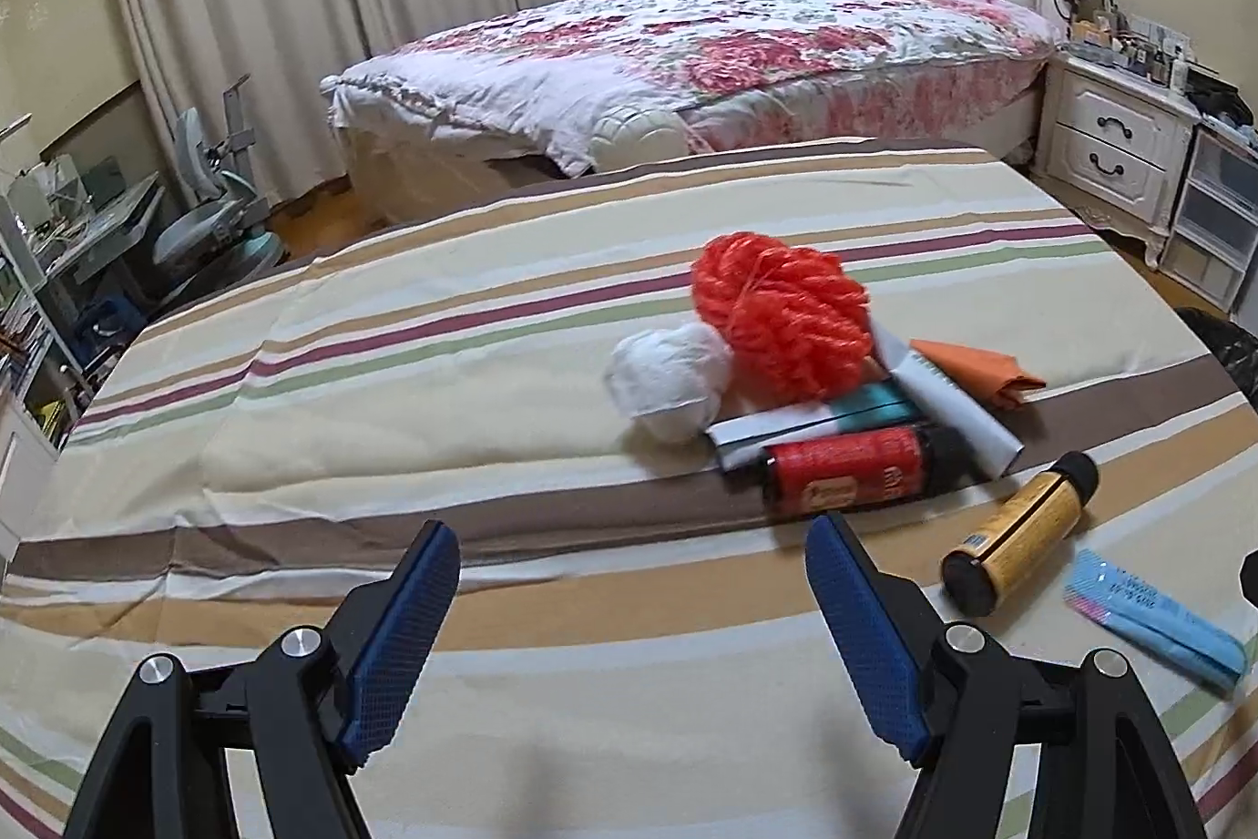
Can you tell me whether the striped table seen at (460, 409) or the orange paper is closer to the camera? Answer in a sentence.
Of the striped table and the orange paper, nearest the camera position is the orange paper.
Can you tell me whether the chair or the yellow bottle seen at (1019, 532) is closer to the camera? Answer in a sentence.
Of the chair and the yellow bottle seen at (1019, 532), nearest the camera position is the yellow bottle.
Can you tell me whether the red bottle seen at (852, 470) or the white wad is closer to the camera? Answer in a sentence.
Of the red bottle seen at (852, 470) and the white wad, nearest the camera position is the red bottle.
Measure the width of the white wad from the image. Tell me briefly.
The width of the white wad is 42 mm.
